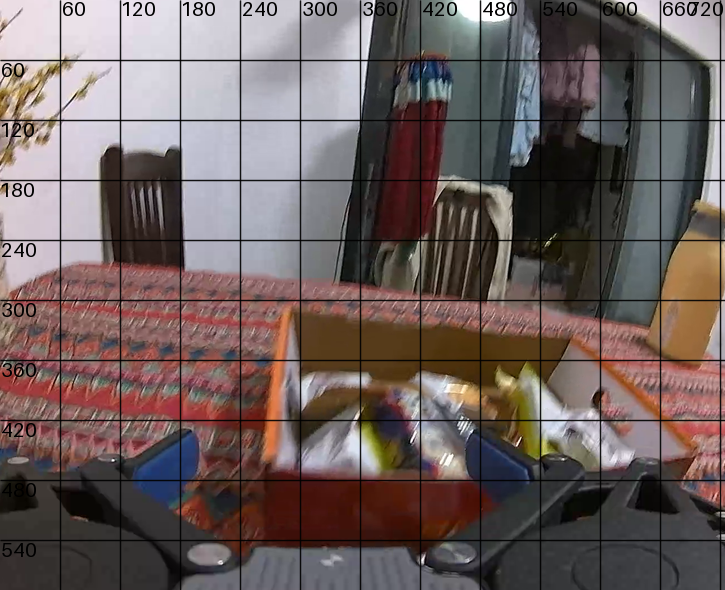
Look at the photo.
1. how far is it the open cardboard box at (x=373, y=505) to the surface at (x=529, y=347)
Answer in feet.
1.0
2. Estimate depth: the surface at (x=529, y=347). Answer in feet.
1.4
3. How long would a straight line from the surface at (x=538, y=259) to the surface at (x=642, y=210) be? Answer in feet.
5.4
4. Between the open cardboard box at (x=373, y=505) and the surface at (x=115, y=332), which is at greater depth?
surface at (x=115, y=332)
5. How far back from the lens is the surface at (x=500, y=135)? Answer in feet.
6.6
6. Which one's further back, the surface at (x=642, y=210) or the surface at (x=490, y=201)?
surface at (x=642, y=210)
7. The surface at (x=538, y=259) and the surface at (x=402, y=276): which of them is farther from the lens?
surface at (x=538, y=259)
